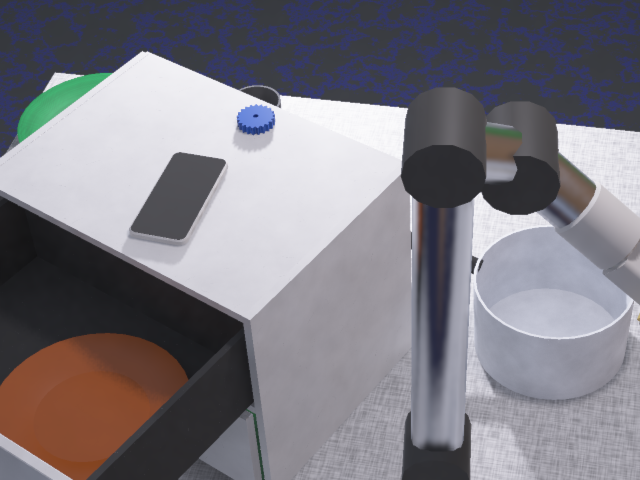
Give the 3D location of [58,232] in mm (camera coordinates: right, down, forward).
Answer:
(-314, -9, 1695)

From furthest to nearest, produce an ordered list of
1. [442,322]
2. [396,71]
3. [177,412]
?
1. [396,71]
2. [177,412]
3. [442,322]

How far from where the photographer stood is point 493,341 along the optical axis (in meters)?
1.75

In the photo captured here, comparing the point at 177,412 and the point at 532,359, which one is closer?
the point at 177,412

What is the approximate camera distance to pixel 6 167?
1.67 m

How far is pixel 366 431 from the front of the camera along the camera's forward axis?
5.722 feet

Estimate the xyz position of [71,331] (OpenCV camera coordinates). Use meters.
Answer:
(-0.294, 0.108, 1.671)

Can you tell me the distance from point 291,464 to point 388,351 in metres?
0.20

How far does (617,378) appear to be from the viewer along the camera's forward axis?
1.78 metres

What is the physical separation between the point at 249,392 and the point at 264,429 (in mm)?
53

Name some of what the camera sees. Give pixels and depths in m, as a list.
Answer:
- gear [256, 119]: 1.690 m
- pot [547, 305]: 1.876 m

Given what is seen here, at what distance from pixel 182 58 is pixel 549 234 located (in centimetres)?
185.5

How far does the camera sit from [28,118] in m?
2.21

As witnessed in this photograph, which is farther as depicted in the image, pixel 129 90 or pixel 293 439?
pixel 129 90

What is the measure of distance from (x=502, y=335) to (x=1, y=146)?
1886 millimetres

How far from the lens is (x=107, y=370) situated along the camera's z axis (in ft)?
5.30

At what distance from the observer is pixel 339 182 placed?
5.300ft

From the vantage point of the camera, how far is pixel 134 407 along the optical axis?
1.57 metres
